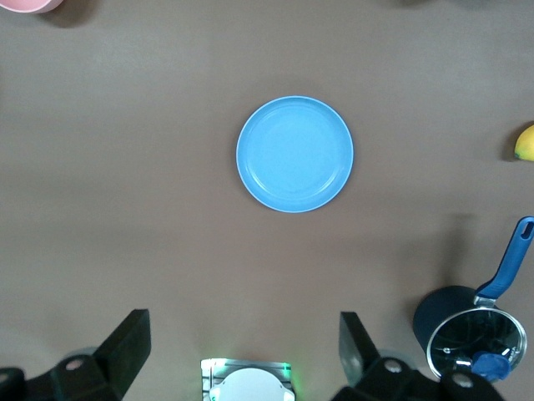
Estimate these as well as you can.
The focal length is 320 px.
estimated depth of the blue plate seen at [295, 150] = 55.6 centimetres.
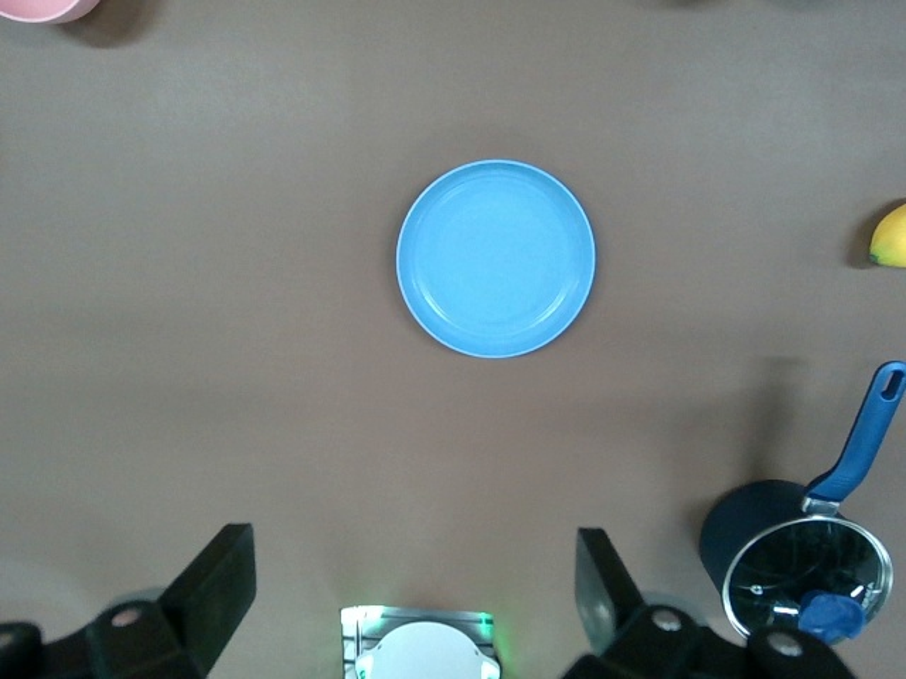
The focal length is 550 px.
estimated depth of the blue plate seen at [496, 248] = 55.4 centimetres.
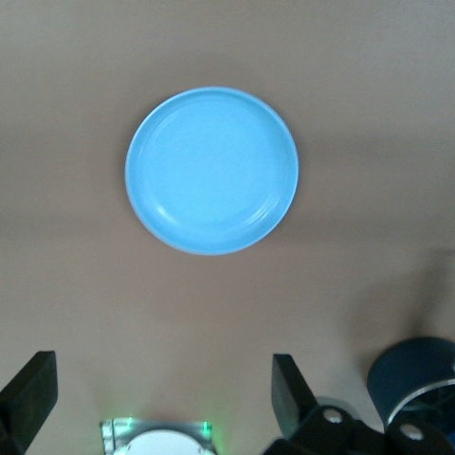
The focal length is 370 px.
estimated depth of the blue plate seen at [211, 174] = 43.4 centimetres.
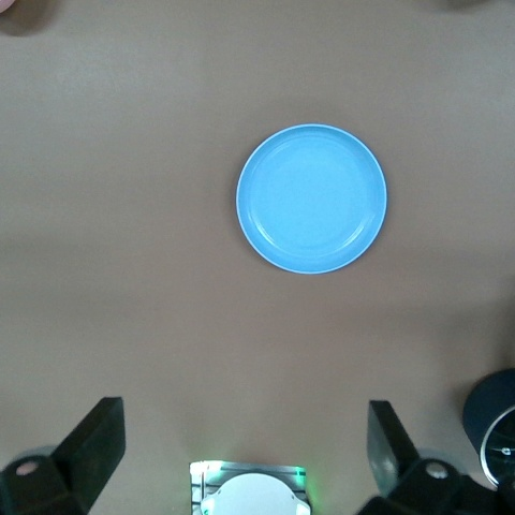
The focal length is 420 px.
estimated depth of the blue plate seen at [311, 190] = 55.6 centimetres.
